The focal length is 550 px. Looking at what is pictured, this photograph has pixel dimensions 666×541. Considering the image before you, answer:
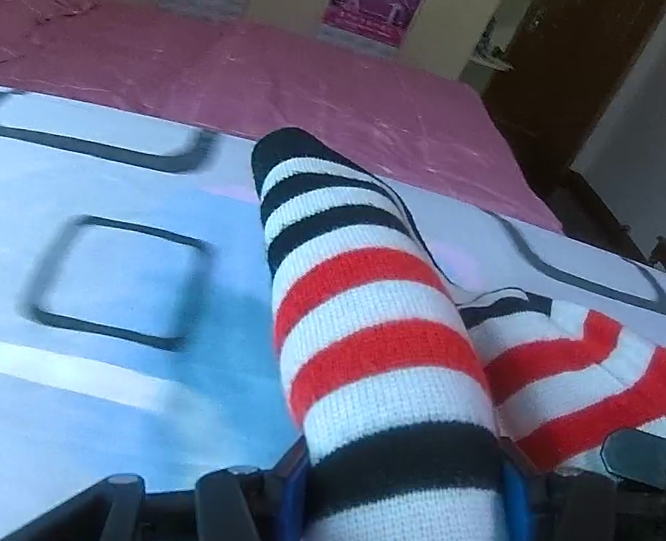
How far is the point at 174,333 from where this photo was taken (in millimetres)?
302

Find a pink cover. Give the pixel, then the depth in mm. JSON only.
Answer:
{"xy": [202, 70], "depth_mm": 1298}

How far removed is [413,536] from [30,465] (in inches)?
7.46

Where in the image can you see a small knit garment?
(378, 333)

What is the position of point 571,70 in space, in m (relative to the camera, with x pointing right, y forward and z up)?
(1.395, 2.920, 1.246)

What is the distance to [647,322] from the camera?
52.4cm

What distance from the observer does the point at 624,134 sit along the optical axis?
118.78 inches

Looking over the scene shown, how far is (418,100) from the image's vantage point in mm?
1626

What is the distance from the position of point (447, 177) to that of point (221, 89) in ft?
1.831

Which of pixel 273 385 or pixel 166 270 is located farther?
pixel 166 270

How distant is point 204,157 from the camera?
18.47 inches

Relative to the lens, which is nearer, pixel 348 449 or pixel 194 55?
pixel 348 449

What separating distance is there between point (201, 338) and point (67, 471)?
11.3 cm

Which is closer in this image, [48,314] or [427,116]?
[48,314]

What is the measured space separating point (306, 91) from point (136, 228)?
3.525 feet

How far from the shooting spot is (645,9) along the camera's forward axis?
8.731 ft

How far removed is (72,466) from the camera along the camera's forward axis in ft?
0.715

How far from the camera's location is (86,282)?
12.25 inches

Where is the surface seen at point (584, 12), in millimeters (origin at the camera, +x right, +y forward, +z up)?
(1402, 2688, 1546)
